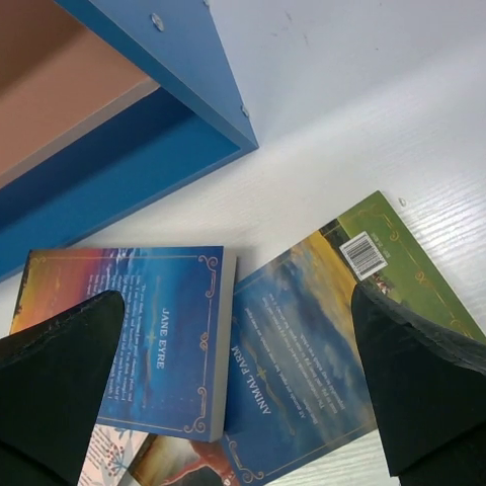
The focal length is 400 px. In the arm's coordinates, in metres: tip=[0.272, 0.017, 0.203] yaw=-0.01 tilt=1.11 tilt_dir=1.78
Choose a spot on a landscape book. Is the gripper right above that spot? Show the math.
Landscape book: pixel (319, 334)
Going straight down, the gripper lands at: (334, 309)
Error right in the image ≈ -0.012 m
Error up in the image ≈ -0.018 m
Image right, in the arm's axes = (cos(yaw), sin(yaw)) = (cos(-0.01), sin(-0.01)) = (1.000, -0.010)
Image up, in the arm's axes = (-sin(yaw), cos(yaw)) = (0.010, 1.000)
Move = error right × image right + error up × image up = -0.012 × (1.000, -0.010) + (-0.018) × (0.010, 1.000) = (-0.012, -0.018) m
Goal = tip + move = (0.272, 0.017) + (-0.012, -0.018) = (0.260, -0.001) m
Distance to move = √((-0.012)² + (-0.018)²) = 0.022 m
Lined up (within 0.02 m)? 0.022 ≥ 0.02, so no
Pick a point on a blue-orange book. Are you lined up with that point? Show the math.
Blue-orange book: pixel (142, 324)
Going straight down, the gripper lands at: (334, 309)
Error right in the image ≈ -0.150 m
Error up in the image ≈ -0.009 m
Image right, in the arm's axes = (cos(yaw), sin(yaw)) = (cos(-0.01), sin(-0.01)) = (1.000, -0.010)
Image up, in the arm's axes = (-sin(yaw), cos(yaw)) = (0.010, 1.000)
Move = error right × image right + error up × image up = -0.150 × (1.000, -0.010) + (-0.009) × (0.010, 1.000) = (-0.150, -0.007) m
Goal = tip + move = (0.272, 0.017) + (-0.150, -0.007) = (0.122, 0.010) m
Distance to move = √((-0.150)² + (-0.007)²) = 0.150 m
Lined up (within 0.02 m)? 0.150 ≥ 0.02, so no
